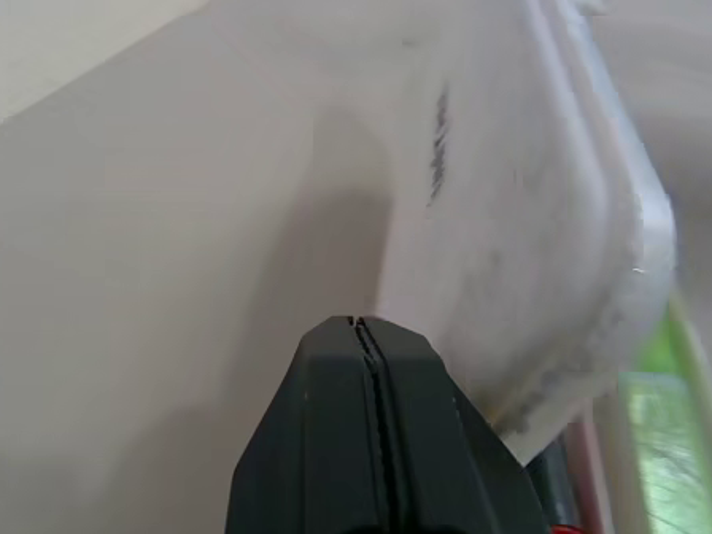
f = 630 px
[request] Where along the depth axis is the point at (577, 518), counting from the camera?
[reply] Estimated at 15.2 cm.
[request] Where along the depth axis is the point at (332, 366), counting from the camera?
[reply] Estimated at 7.2 cm.
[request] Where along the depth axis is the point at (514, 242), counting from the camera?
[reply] Estimated at 9.2 cm.
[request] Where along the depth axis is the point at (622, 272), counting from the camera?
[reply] Estimated at 7.0 cm.
